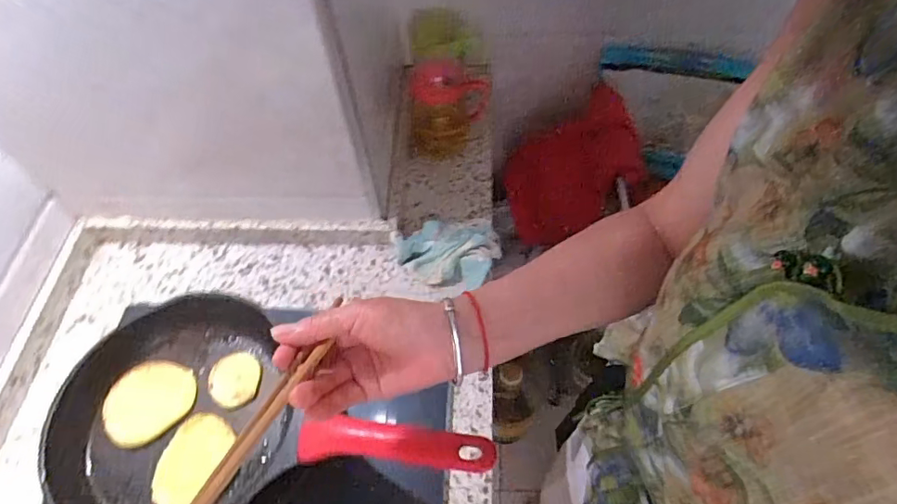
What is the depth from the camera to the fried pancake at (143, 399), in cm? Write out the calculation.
Edges: (107, 436), (192, 370)
Actual size across the line of sight ≈ 11.6 cm
Size in pixels = √((192 - 107)² + (436 - 370)²) = 108 px
Focal length ≈ 520 px
Distance from the camera = focal length × actual size / size in pixels = 520 × 11.6 / 108 = 55.9 cm
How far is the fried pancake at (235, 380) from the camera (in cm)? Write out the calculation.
Edges: (236, 352), (235, 408)
Actual size across the line of sight ≈ 6.1 cm
Size in pixels = √((236 - 235)² + (408 - 352)²) = 56 px
Distance from the camera = focal length × actual size / size in pixels = 520 × 6.1 / 56 = 56.6 cm
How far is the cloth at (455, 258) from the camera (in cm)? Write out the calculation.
Edges: (397, 254), (501, 254)
Actual size across the line of sight ≈ 14.7 cm
Size in pixels = 501 - 397 = 104 px
Distance from the camera = focal length × actual size / size in pixels = 520 × 14.7 / 104 = 73.5 cm
